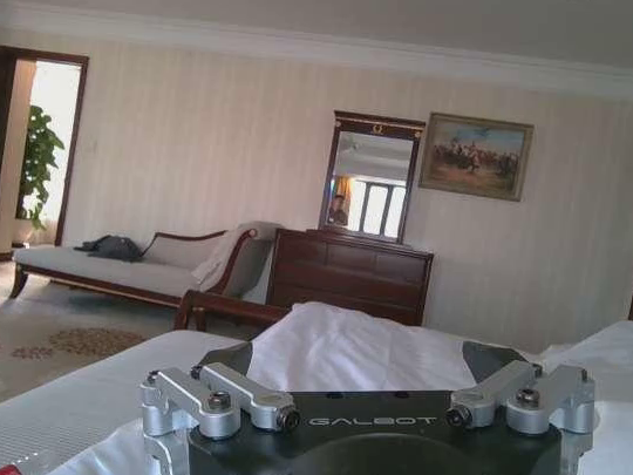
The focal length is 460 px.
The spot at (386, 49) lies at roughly 376.0 centimeters from the camera.
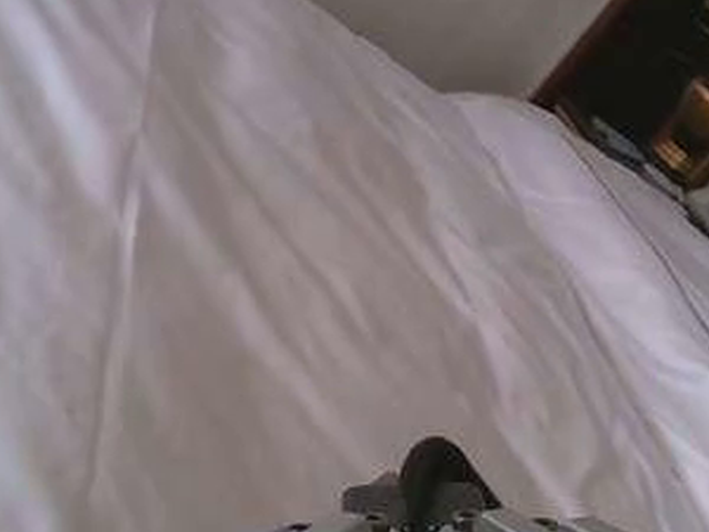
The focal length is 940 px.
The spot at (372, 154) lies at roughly 111.1 centimeters from the camera.
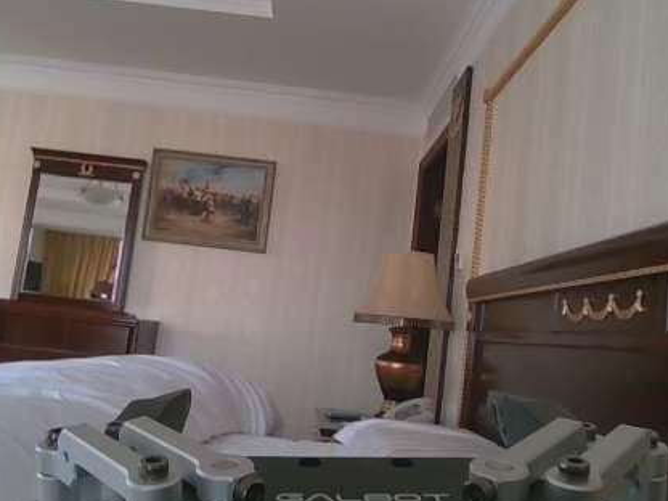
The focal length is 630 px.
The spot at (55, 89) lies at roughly 409.2 centimeters from the camera.
